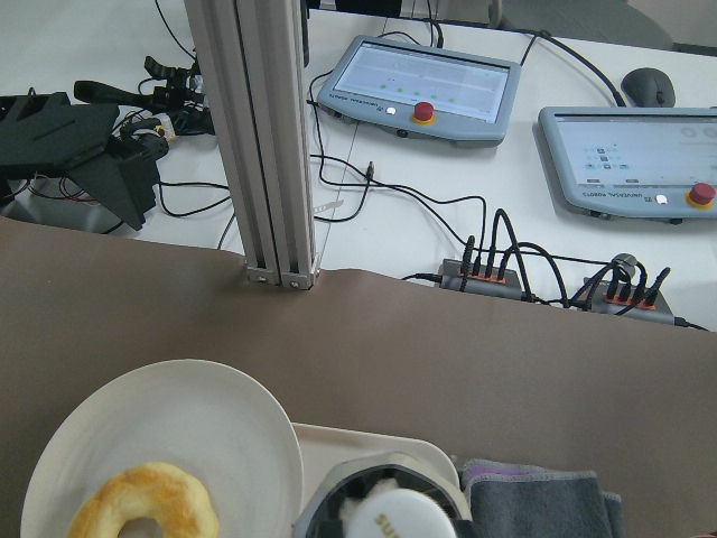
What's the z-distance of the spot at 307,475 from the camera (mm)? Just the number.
411
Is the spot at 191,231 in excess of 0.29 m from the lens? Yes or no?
Yes
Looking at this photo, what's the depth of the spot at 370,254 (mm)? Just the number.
676
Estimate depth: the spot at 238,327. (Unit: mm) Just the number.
488
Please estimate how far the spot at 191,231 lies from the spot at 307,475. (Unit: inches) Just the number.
15.7
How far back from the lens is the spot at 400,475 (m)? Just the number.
0.185
